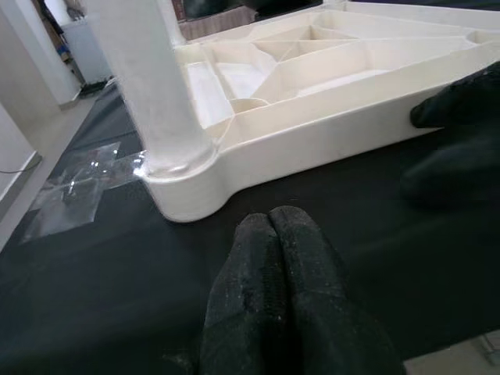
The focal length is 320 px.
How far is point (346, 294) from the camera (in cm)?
6.1
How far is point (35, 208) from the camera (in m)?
0.283
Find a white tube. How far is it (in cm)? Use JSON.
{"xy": [129, 27], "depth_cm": 14.4}
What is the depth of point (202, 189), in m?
0.199
